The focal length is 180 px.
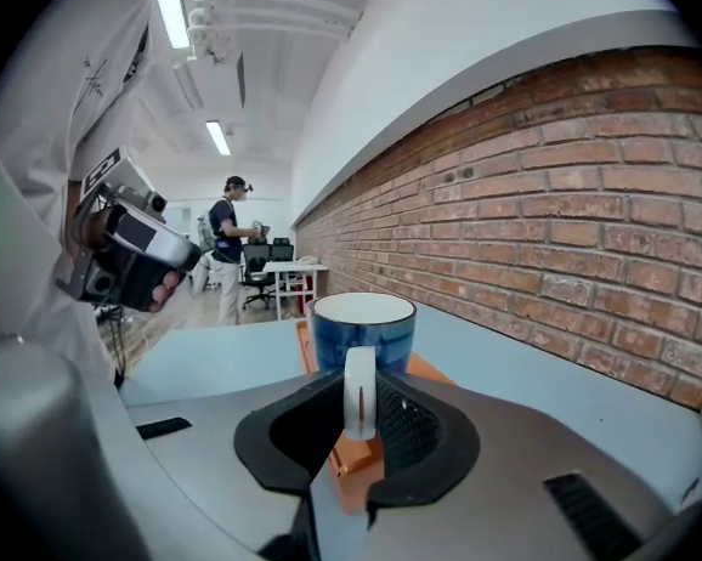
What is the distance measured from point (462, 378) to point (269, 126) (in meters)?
3.941

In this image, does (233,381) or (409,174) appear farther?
(409,174)

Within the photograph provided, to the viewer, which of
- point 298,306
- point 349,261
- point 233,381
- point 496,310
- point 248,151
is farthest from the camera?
point 248,151

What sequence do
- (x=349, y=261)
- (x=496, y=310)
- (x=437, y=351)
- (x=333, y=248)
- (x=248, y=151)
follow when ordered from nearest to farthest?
1. (x=437, y=351)
2. (x=496, y=310)
3. (x=349, y=261)
4. (x=333, y=248)
5. (x=248, y=151)

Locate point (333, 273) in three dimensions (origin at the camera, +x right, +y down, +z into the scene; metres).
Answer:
(-0.155, -0.059, 1.618)

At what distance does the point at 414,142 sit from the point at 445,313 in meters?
0.664

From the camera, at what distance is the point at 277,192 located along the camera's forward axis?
3884mm

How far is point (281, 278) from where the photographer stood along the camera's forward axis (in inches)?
68.64

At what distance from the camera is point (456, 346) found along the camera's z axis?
0.355 metres

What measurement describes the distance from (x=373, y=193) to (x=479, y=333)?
2.705 feet

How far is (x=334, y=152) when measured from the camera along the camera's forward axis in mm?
1084

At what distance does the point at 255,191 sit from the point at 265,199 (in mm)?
293

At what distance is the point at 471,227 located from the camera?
44.8 cm

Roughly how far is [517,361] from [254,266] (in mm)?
3351

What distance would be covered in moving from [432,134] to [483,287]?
555 millimetres

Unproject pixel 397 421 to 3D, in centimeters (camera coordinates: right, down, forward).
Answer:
(2.2, 6.8, 7.4)

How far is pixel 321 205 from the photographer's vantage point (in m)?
1.951

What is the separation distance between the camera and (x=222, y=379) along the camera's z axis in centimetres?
24.8

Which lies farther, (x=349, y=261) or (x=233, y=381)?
(x=349, y=261)

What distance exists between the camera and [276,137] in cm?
286.0

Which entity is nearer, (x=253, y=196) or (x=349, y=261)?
(x=349, y=261)

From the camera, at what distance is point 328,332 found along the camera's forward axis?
116 mm

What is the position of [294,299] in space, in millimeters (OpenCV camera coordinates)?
(-920, 306, 2935)
